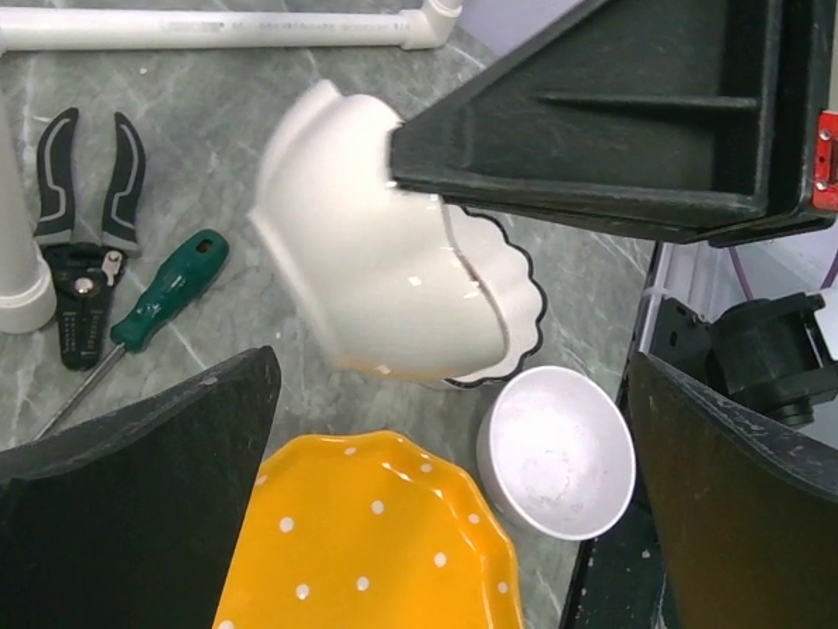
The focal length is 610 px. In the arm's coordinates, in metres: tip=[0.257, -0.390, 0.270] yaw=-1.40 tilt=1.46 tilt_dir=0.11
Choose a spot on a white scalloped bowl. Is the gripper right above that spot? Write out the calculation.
White scalloped bowl: at (400, 314)
Going straight down, the gripper lands at: (450, 365)
Offset right in the picture ≈ -0.015 m
Offset up in the picture ≈ 0.009 m
Picture right, in the arm's axes = (cos(yaw), sin(yaw)) = (cos(-1.40), sin(-1.40)) = (0.170, -0.985)
Picture up, in the arm's axes = (-sin(yaw), cos(yaw)) = (0.985, 0.170)
Move = offset right × picture right + offset up × picture up = -0.015 × (0.170, -0.985) + 0.009 × (0.985, 0.170) = (0.006, 0.016) m
Target = tip + move = (0.257, -0.390) + (0.006, 0.016) = (0.263, -0.374) m
Length of the move = √(0.006² + 0.016²) = 0.017 m
Lined up (within 0.02 m)? 0.017 < 0.02, so yes
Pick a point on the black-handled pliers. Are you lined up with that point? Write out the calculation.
Black-handled pliers: at (84, 262)
Going straight down, the gripper lands at: (450, 365)
Offset right in the picture ≈ -0.136 m
Offset up in the picture ≈ 0.136 m
Picture right, in the arm's axes = (cos(yaw), sin(yaw)) = (cos(-1.40), sin(-1.40)) = (0.170, -0.985)
Picture up, in the arm's axes = (-sin(yaw), cos(yaw)) = (0.985, 0.170)
Move = offset right × picture right + offset up × picture up = -0.136 × (0.170, -0.985) + 0.136 × (0.985, 0.170) = (0.111, 0.157) m
Target = tip + move = (0.257, -0.390) + (0.111, 0.157) = (0.368, -0.233) m
Length of the move = √(0.111² + 0.157²) = 0.192 m
Lined up (within 0.02 m)? 0.192 ≥ 0.02, so no
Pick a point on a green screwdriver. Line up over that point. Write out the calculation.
Green screwdriver: at (188, 272)
Going straight down, the gripper lands at: (450, 365)
Offset right in the picture ≈ -0.079 m
Offset up in the picture ≈ 0.135 m
Picture right, in the arm's axes = (cos(yaw), sin(yaw)) = (cos(-1.40), sin(-1.40)) = (0.170, -0.985)
Picture up, in the arm's axes = (-sin(yaw), cos(yaw)) = (0.985, 0.170)
Move = offset right × picture right + offset up × picture up = -0.079 × (0.170, -0.985) + 0.135 × (0.985, 0.170) = (0.120, 0.101) m
Target = tip + move = (0.257, -0.390) + (0.120, 0.101) = (0.377, -0.289) m
Length of the move = √(0.120² + 0.101²) = 0.157 m
Lined up already (within 0.02 m)? 0.157 ≥ 0.02, so no
